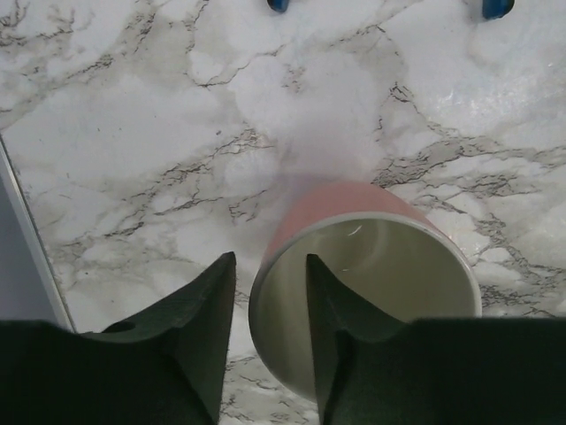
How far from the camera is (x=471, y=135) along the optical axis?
0.655ft

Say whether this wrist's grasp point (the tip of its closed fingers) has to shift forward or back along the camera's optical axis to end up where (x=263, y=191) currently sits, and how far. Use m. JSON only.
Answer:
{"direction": "forward", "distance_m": 0.070}

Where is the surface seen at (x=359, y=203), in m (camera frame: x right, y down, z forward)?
(0.027, -0.005, 0.129)

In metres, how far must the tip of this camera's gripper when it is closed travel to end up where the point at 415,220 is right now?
0.06

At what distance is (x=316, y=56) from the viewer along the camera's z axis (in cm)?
19.4

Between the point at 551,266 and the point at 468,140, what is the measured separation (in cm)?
10.0

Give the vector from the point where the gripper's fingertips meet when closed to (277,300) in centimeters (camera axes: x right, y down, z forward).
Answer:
(0.3, 1.7, 0.1)

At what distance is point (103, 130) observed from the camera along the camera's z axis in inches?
8.49

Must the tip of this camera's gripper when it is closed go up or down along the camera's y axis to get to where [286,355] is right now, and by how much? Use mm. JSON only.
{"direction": "down", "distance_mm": 37}

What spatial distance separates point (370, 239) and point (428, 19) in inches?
4.92

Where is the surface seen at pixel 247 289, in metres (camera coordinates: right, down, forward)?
(-0.027, 0.050, 0.240)

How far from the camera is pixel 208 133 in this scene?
211mm

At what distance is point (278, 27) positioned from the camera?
19.2 cm

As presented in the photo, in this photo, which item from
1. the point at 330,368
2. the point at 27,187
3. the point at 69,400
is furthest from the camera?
the point at 27,187

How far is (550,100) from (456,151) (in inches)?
2.18

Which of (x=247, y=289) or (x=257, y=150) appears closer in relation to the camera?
(x=257, y=150)

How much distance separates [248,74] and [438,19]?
0.11 meters

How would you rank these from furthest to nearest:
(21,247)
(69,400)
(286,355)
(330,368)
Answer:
(21,247) → (286,355) → (330,368) → (69,400)

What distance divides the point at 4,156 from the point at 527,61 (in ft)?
1.06

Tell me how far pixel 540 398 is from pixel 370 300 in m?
0.16

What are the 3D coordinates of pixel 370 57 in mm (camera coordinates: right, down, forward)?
(48, -89, 192)

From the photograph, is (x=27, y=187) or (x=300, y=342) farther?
(x=27, y=187)

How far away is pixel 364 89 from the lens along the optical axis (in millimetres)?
197

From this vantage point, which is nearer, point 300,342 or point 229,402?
point 300,342

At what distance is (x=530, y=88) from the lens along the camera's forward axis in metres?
0.19

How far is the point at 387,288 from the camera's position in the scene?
185mm

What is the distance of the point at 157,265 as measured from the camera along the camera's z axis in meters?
0.24
